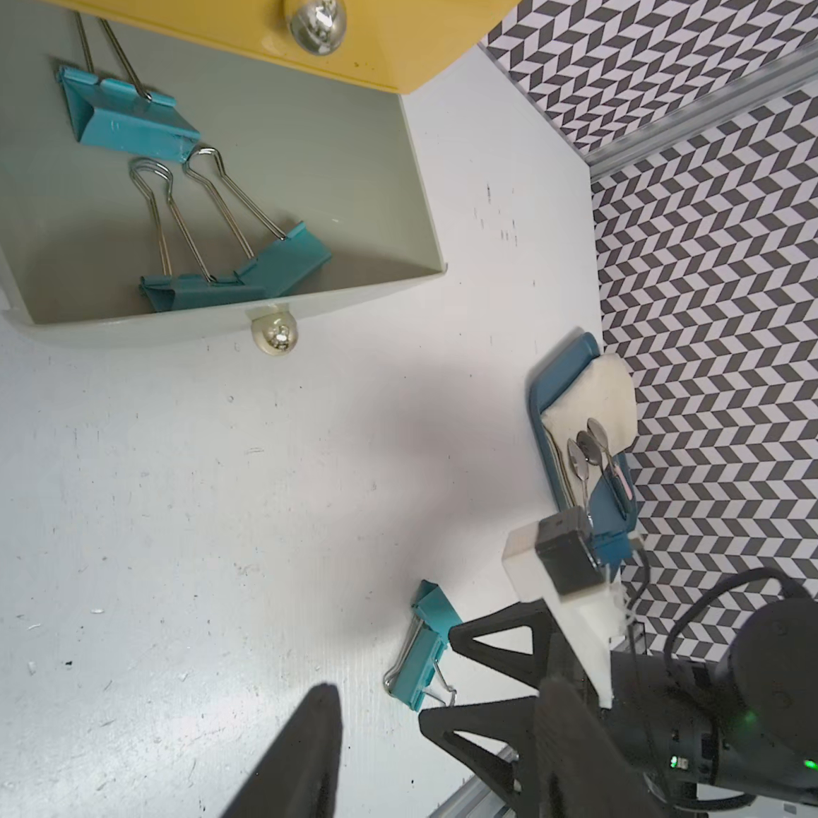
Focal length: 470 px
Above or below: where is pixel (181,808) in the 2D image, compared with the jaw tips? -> Below.
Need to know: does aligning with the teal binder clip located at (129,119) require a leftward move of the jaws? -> Yes.
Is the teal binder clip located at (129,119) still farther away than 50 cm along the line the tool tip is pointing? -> No.
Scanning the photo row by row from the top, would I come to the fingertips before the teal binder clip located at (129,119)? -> No.
